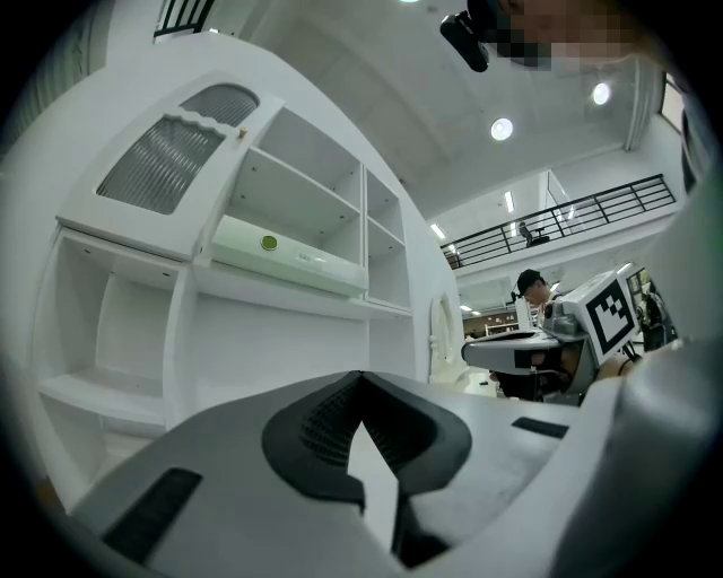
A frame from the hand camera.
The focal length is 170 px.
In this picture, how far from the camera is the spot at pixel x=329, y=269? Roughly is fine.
~338 millimeters
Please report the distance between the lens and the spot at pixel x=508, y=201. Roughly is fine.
~4315 millimeters
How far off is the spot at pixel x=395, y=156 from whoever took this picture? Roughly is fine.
~4006 millimeters
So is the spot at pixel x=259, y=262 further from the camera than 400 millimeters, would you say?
no
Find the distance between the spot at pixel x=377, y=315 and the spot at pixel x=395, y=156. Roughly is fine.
~5141 millimeters
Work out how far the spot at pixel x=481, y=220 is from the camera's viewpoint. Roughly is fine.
~5008 millimeters
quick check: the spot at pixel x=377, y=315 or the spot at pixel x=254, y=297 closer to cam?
the spot at pixel x=254, y=297
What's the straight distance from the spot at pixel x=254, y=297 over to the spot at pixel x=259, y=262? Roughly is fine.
~184 millimeters
